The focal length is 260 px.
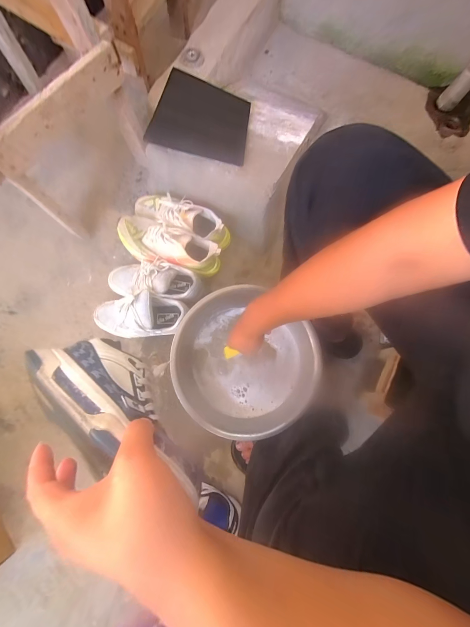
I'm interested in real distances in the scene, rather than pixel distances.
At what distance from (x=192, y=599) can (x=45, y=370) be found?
24.7cm

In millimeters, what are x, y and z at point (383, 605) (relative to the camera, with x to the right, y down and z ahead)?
(104, 205, 185)

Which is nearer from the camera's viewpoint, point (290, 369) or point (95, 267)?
point (290, 369)

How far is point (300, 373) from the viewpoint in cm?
70.5

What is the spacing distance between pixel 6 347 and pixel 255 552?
2.748 ft

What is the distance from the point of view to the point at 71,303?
2.503 ft

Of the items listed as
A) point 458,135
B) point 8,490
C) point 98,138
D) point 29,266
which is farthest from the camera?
point 458,135

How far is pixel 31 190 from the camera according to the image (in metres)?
0.615

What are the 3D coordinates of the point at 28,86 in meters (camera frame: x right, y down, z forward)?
(-0.719, -0.789, 0.915)

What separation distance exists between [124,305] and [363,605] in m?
0.623

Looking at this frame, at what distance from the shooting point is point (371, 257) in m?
0.293

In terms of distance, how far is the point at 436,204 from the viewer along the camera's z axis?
10.04 inches

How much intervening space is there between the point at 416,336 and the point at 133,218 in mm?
723

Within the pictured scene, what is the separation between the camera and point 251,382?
0.706 m

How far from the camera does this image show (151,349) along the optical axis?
0.731 m

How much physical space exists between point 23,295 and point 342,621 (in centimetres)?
95.5

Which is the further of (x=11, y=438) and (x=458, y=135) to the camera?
(x=458, y=135)

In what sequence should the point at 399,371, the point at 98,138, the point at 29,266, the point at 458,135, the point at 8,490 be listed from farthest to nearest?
the point at 458,135
the point at 98,138
the point at 29,266
the point at 8,490
the point at 399,371

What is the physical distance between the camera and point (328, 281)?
327 millimetres

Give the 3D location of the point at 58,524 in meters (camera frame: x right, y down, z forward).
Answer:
(-0.113, 0.135, 0.169)

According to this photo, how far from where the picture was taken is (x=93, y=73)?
0.572 meters

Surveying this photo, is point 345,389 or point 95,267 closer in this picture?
point 345,389
